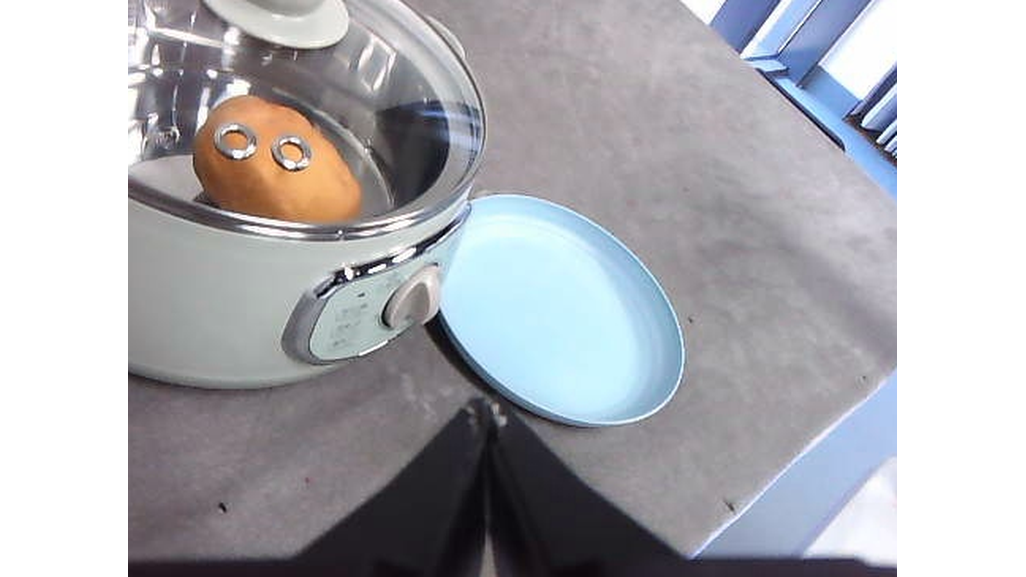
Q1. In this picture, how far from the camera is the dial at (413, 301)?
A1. 359 millimetres

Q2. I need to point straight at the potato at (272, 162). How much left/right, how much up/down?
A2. left by 105 millimetres; up by 0 millimetres

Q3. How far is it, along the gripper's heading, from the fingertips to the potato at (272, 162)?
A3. 238 millimetres

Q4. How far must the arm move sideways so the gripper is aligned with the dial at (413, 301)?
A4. left by 36 millimetres

